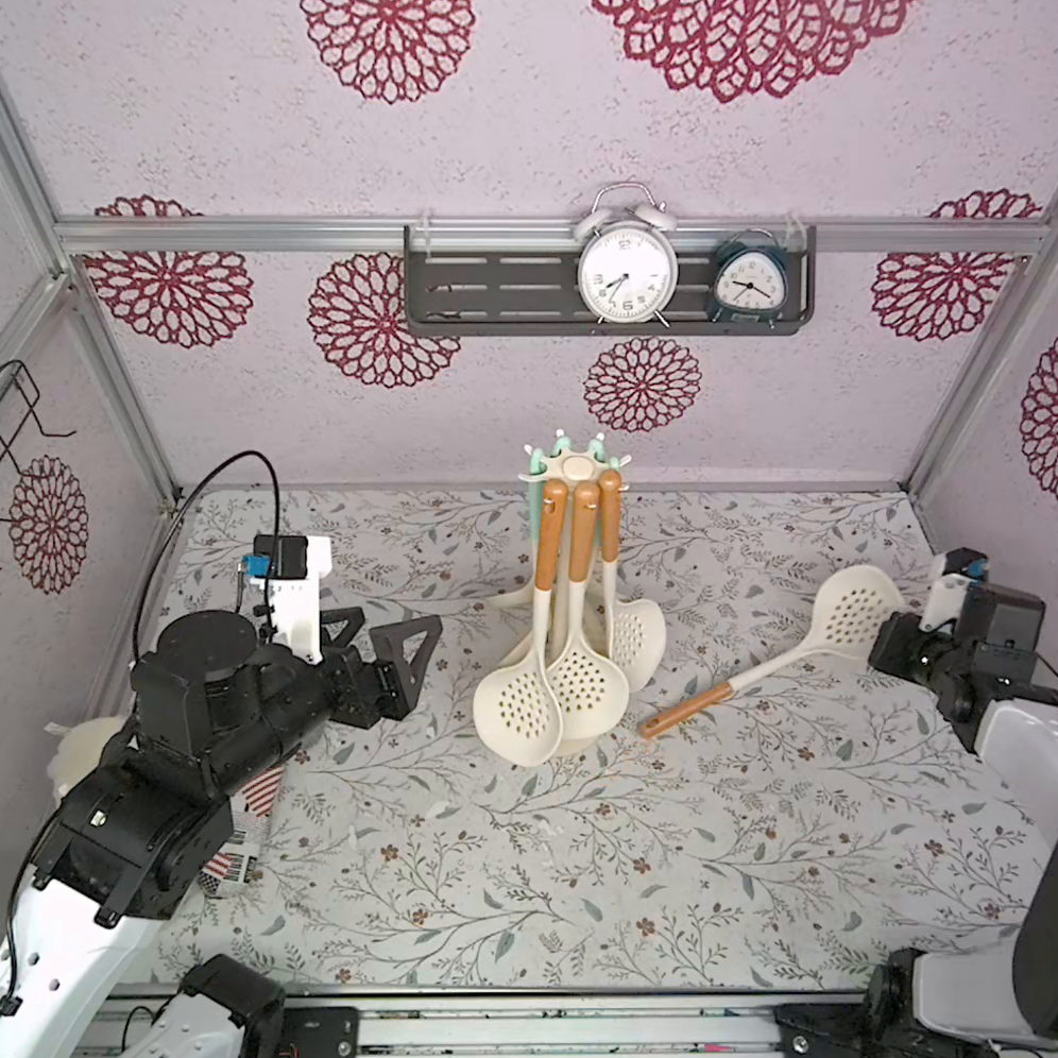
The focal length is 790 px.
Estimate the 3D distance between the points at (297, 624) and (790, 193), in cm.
77.3
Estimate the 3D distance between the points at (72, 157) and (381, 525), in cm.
58.5
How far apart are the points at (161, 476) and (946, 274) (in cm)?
114.6
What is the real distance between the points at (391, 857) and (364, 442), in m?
0.61
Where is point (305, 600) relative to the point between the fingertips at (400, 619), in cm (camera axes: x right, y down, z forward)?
-5.5, -2.0, -9.3
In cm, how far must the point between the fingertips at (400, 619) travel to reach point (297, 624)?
11.1
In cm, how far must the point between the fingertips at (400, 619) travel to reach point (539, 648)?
20.2
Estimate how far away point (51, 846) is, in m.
0.44
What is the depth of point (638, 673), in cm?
93.3
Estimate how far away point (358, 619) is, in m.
0.67
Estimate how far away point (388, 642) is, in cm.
55.3
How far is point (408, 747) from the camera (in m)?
0.96
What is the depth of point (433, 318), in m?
1.05
